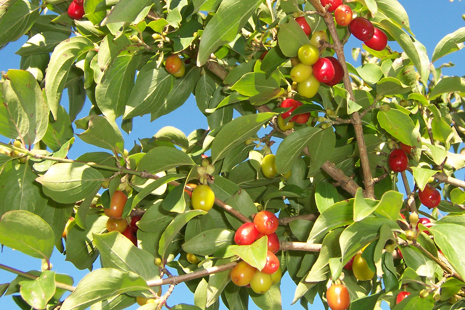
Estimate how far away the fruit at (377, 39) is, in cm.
51.5
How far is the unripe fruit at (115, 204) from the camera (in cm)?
48.0
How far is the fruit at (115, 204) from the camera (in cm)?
48.0
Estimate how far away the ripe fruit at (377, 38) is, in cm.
51.5
